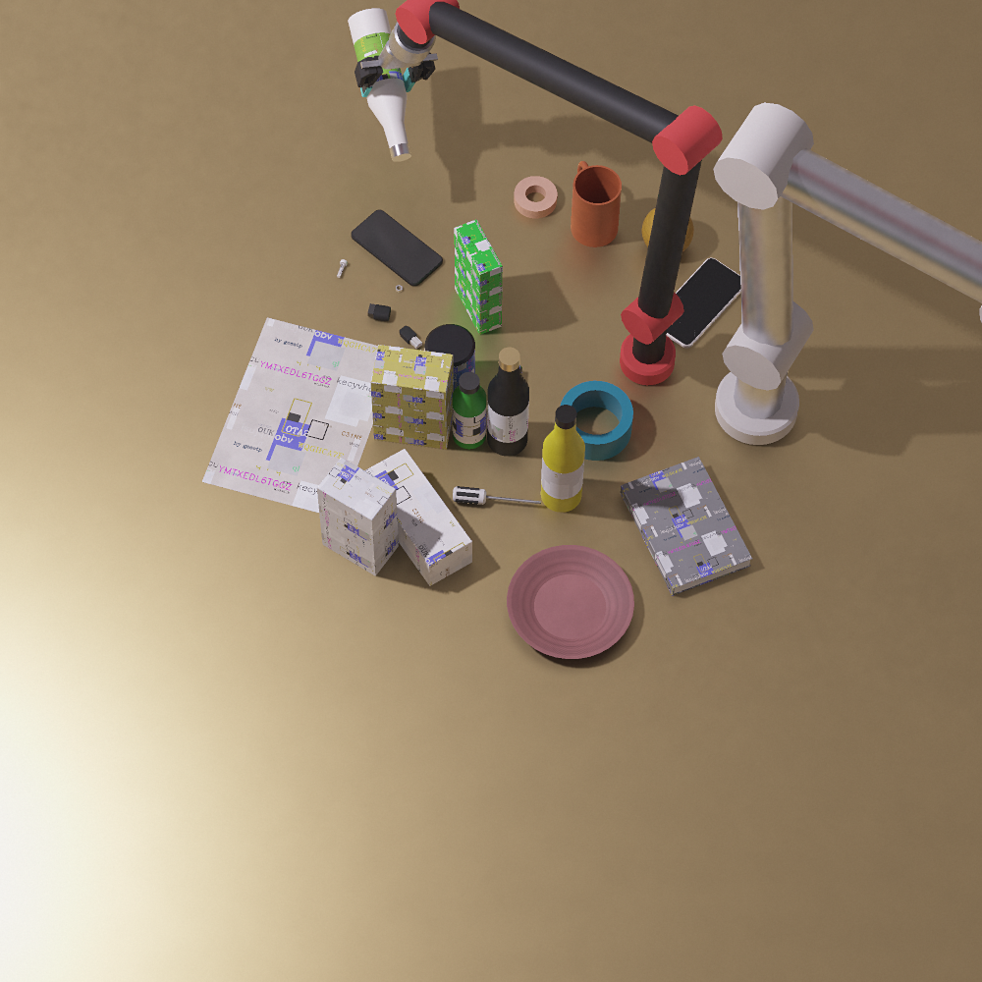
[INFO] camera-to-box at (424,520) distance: 3.91 metres.
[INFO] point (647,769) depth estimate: 3.79 metres.
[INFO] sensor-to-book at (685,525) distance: 3.95 metres.
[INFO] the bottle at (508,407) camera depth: 3.91 metres.
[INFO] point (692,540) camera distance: 3.94 metres.
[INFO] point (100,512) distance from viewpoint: 3.98 metres.
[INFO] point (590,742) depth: 3.81 metres.
